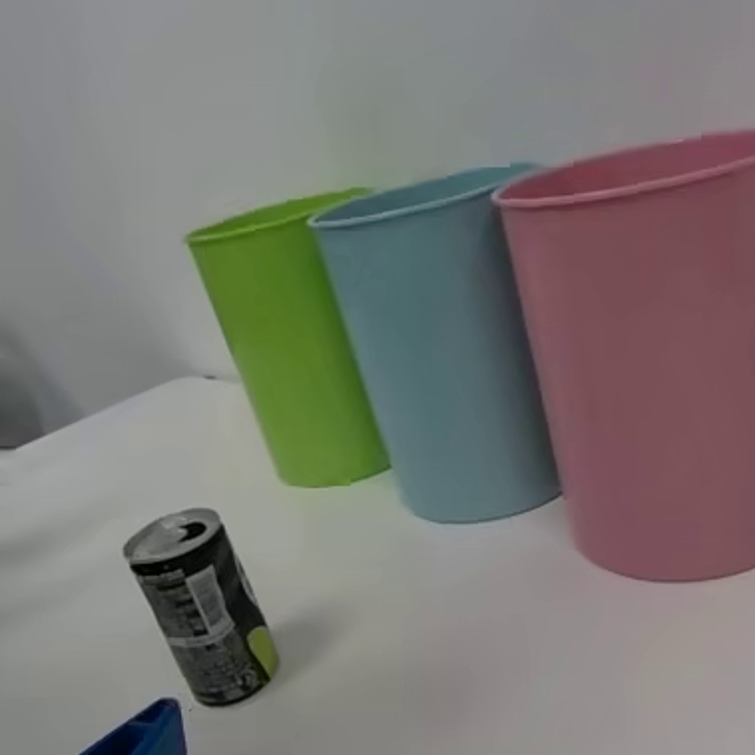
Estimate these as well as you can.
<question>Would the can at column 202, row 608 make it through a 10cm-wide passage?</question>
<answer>Yes</answer>
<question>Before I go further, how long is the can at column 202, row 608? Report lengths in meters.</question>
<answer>0.113m</answer>
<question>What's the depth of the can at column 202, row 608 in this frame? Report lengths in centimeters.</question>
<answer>41.2cm</answer>
